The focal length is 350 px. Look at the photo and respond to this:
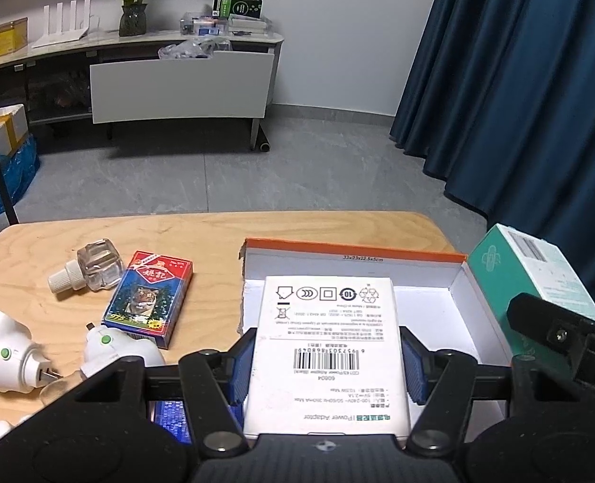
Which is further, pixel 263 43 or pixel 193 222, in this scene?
pixel 263 43

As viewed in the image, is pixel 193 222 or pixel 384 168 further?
pixel 384 168

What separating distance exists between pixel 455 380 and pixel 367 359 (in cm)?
4.4

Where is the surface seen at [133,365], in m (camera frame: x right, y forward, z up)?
(-0.047, 0.088, -0.034)

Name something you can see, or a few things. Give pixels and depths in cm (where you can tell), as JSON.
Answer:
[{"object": "table", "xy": [36, 263], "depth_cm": 29.7}, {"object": "open orange-rimmed white box", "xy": [429, 296], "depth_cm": 34.4}, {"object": "clear glass bottle", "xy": [88, 266]}, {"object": "TV cabinet", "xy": [178, 88], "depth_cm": 101.3}, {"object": "white power adapter box", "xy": [328, 339], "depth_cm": 12.9}]

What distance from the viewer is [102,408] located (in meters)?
0.06

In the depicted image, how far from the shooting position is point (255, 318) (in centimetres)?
29.7

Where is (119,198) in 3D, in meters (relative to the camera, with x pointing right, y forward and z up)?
(-0.557, 0.997, 0.135)

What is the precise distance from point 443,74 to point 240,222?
52.61 inches

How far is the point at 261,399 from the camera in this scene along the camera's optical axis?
11.0 centimetres

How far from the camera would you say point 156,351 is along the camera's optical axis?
21.7cm

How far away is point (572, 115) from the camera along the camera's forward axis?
30.69 inches

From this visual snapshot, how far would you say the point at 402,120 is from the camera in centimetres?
157.9

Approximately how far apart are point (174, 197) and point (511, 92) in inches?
46.87

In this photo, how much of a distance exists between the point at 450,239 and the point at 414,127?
642 millimetres

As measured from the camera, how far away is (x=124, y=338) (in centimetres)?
21.4

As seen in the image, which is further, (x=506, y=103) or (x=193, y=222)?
(x=506, y=103)

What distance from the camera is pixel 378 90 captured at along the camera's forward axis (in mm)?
1630
